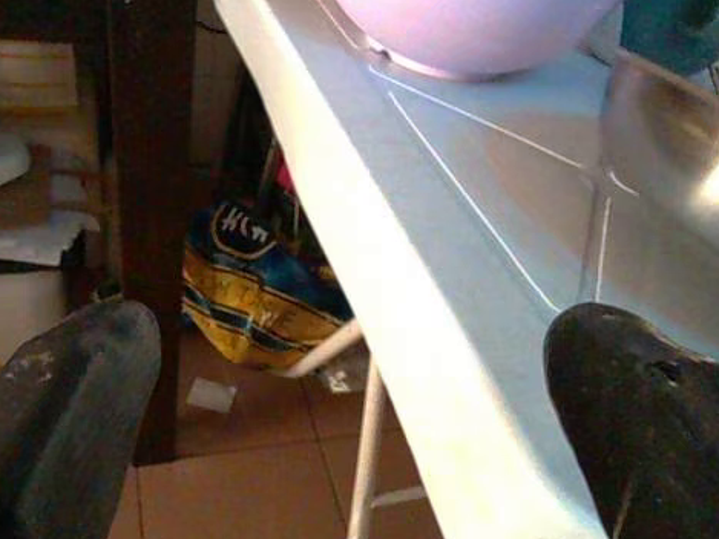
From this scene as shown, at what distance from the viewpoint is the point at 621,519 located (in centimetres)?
7.8

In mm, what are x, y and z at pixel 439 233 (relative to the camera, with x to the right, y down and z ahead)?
(24, -11, 196)

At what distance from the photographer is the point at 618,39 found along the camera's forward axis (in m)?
0.333

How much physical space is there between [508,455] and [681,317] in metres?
0.080

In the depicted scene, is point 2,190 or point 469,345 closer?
point 469,345

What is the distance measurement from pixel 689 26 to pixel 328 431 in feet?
2.496

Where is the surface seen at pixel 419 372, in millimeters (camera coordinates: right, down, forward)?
(17, 30, 179)

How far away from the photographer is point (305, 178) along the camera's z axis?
0.264m

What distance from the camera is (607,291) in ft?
0.624

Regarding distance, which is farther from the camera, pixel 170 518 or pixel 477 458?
pixel 170 518

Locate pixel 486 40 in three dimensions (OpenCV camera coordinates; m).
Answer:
(0.049, -0.089, 0.253)

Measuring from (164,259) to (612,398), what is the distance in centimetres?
55.5

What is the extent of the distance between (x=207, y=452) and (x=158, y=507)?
0.103 meters

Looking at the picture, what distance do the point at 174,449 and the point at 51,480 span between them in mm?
834

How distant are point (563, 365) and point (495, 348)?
0.065m

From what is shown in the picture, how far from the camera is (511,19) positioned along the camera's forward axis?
0.244 meters

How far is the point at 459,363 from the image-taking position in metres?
0.162

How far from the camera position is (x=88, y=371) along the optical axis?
7.1 centimetres

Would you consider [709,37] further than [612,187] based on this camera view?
Yes

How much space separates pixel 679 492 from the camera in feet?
0.227

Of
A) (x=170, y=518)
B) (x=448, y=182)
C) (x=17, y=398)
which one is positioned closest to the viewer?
(x=17, y=398)

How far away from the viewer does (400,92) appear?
0.267 m

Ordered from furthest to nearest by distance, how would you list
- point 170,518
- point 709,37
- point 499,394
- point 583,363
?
point 170,518
point 709,37
point 499,394
point 583,363
